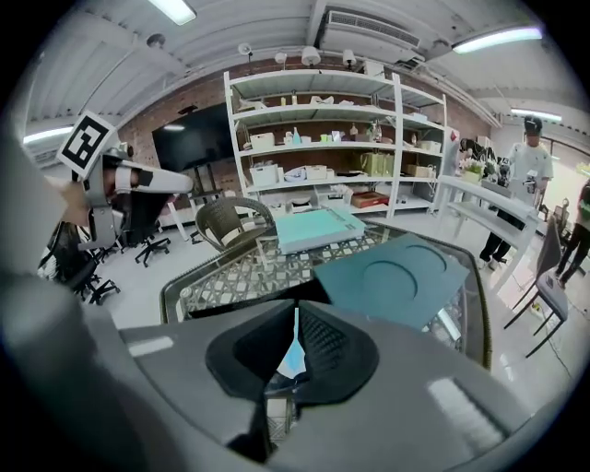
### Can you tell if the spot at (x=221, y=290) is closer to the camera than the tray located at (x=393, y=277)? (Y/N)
N.

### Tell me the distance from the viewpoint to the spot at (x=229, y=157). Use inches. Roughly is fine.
It's roughly 60 in from the lens.

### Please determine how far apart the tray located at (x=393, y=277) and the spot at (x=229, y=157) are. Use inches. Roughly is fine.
That's roughly 78 in.

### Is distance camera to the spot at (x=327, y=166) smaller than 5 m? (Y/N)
Y.

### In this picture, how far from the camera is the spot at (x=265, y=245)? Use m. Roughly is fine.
0.42 m, roughly.

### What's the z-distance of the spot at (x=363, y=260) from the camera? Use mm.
It's 217 mm away.

